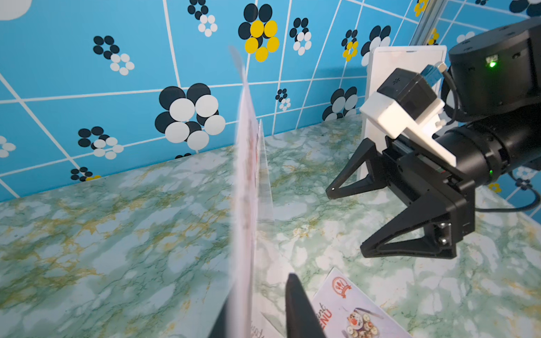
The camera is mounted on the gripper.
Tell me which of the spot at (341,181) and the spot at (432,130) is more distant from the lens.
The spot at (341,181).
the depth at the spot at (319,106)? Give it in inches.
29.3 inches.
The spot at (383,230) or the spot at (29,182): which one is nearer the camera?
The spot at (383,230).
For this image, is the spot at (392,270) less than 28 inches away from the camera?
Yes.
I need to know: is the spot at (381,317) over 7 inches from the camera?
Yes.
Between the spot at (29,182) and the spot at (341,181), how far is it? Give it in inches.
23.7 inches.
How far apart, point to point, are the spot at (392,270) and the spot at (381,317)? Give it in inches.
3.6 inches.
